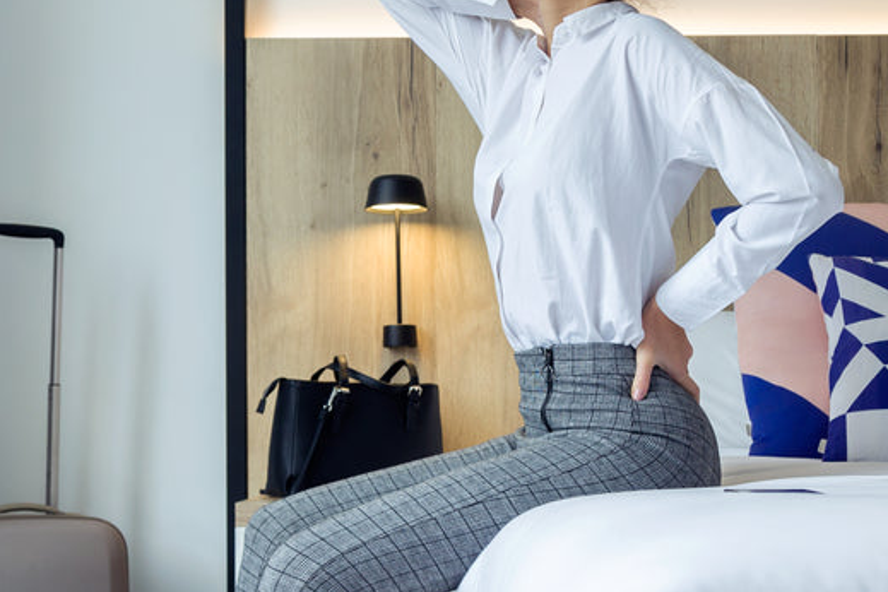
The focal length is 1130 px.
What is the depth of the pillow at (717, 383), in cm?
223.2
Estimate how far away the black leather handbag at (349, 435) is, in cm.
216.8
